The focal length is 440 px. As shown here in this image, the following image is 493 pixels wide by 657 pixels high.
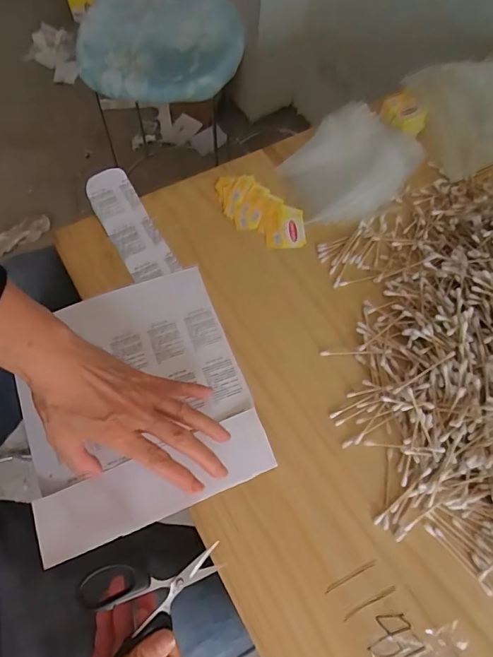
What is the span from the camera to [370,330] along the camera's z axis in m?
0.464

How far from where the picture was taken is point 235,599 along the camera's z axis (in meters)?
0.375

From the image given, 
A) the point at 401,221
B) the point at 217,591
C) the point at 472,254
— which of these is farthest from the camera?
the point at 401,221

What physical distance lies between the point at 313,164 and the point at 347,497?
37.9 cm

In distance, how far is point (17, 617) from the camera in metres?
0.346

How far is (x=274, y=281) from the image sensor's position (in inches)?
19.46

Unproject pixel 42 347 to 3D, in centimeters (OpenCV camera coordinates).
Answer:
(-15.0, 1.4, 32.6)

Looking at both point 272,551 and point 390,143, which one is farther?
point 390,143

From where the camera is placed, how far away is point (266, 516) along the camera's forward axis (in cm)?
39.7

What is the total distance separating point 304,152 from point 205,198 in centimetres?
13.5

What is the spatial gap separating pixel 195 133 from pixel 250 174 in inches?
28.43

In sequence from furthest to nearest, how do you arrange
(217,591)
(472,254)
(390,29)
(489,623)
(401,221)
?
(390,29) > (401,221) > (472,254) > (217,591) > (489,623)

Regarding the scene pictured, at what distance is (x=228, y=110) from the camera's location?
1144 mm

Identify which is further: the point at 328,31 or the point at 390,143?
the point at 328,31

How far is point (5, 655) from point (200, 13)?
2.982 ft

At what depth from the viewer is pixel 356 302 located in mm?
482

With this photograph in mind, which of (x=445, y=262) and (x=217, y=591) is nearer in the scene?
(x=217, y=591)

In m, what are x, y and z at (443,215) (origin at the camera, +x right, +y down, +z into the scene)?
(0.228, -0.132, 0.514)

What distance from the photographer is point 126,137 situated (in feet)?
3.878

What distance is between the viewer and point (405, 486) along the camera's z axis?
399mm

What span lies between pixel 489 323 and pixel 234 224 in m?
0.295

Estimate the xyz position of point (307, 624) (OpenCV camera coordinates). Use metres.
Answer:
(0.050, 0.242, 0.362)

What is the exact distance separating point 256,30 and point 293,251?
899 mm
